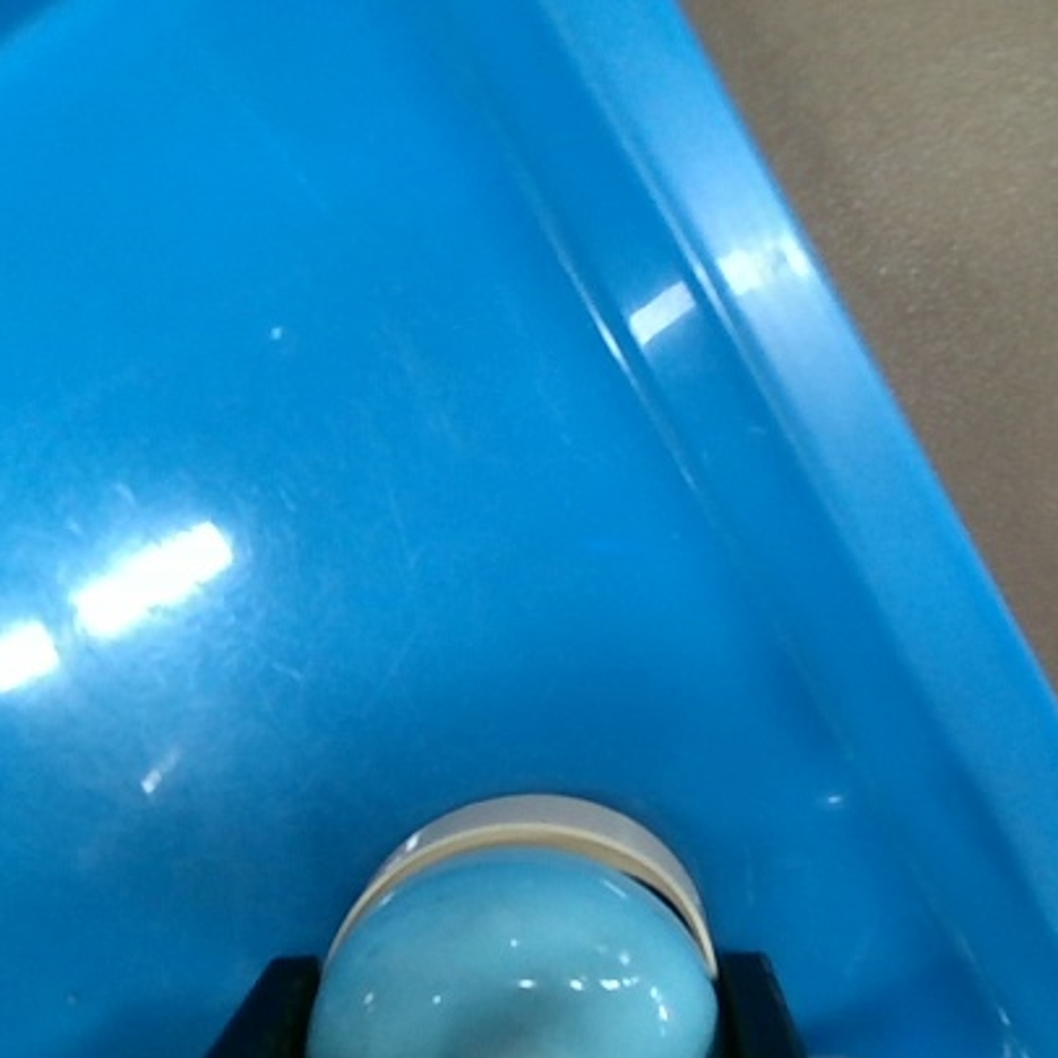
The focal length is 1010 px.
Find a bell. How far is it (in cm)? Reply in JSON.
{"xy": [512, 1004], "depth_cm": 12.0}
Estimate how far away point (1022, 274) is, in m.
0.147
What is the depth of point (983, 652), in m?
0.121
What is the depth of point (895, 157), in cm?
14.6
